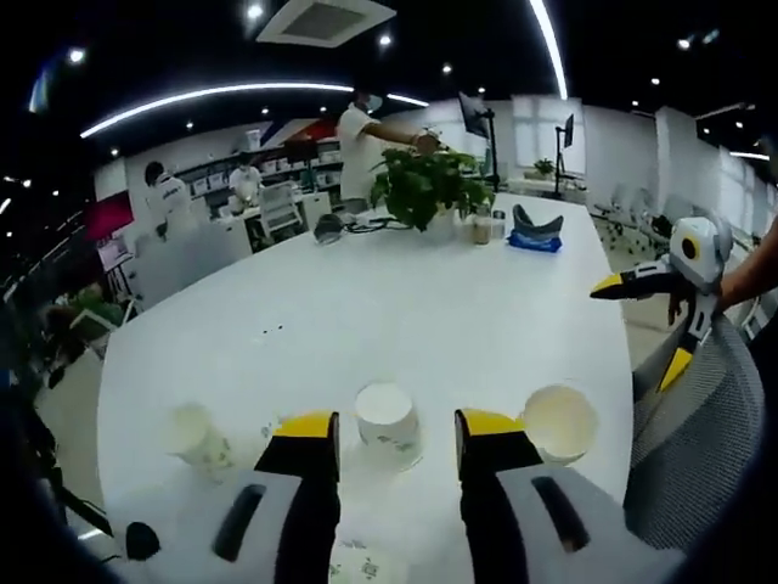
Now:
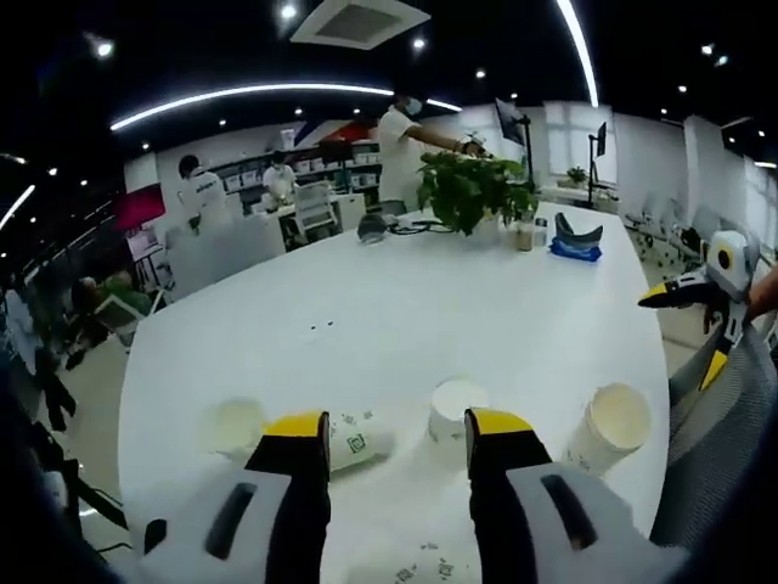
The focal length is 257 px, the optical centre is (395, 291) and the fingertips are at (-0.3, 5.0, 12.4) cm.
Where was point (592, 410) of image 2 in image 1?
[525, 417]
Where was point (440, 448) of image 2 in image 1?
[370, 450]
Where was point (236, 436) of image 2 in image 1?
[188, 439]
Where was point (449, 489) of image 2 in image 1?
[385, 489]
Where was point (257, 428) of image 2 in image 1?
[204, 431]
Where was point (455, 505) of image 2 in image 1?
[392, 506]
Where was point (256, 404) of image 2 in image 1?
[202, 409]
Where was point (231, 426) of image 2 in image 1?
[184, 430]
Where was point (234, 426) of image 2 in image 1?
[186, 430]
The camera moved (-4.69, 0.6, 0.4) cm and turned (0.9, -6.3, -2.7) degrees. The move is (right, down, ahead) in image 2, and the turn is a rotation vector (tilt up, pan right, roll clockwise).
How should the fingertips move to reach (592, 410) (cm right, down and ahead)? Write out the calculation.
Match in image 1: (525, 417)
Lens distortion: too large to triangulate
Estimated depth ≈ 14.5 cm
Right of the camera ≈ 16.0 cm
Down from the camera ≈ 9.6 cm
From the fingertips = (right, down, depth) − fingertips = (16.0, 9.6, 14.5) − (-0.3, 5.0, 12.4) = (16.3, 4.6, 2.1) cm
Would the fingertips close on that exact spot? no
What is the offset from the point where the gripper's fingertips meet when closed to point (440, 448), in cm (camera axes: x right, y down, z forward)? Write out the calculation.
Match in image 1: (370, 450)
Lens distortion: too large to triangulate
Estimated depth ≈ 20.7 cm
Right of the camera ≈ 4.3 cm
Down from the camera ≈ 14.7 cm
From the fingertips = (right, down, depth) − fingertips = (4.3, 14.7, 20.7) − (-0.3, 5.0, 12.4) = (4.6, 9.7, 8.3) cm
Would the fingertips close on that exact spot? no
